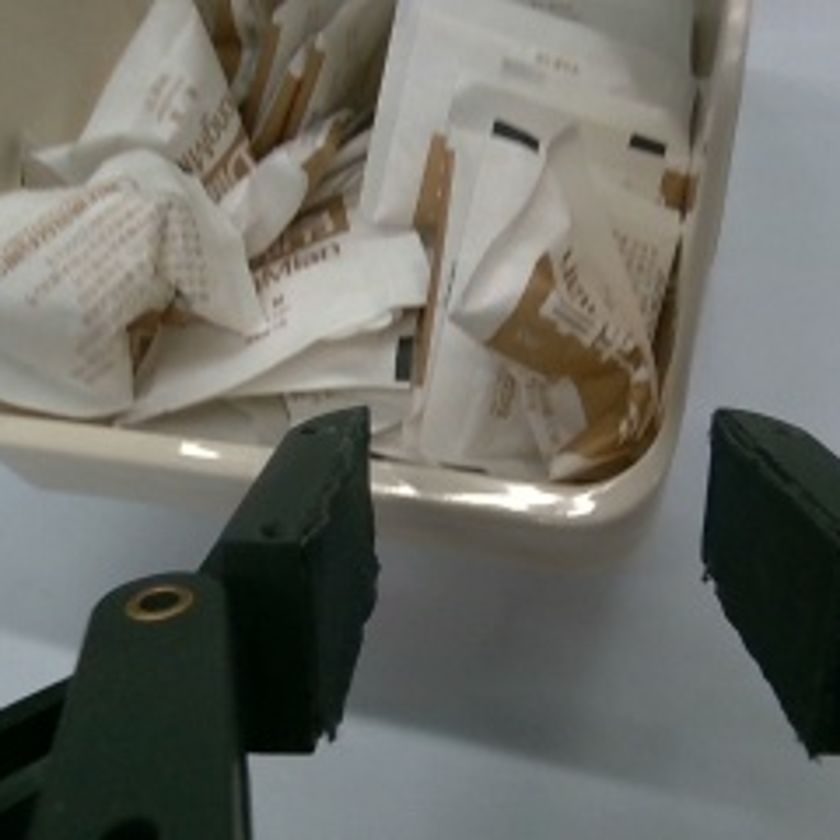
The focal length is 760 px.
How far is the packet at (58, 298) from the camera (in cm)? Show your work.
Actual span ≈ 4.1 cm
Edges: (0, 198), (122, 406)
Apparent span = √((122 − 0)² + (406 − 198)²) = 241 px
Depth = focal length × actual span ÷ apparent span = 760 × 4.1 ÷ 241 = 12.9 cm
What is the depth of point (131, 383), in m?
0.133
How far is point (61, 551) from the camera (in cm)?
18.6
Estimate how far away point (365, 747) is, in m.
0.146
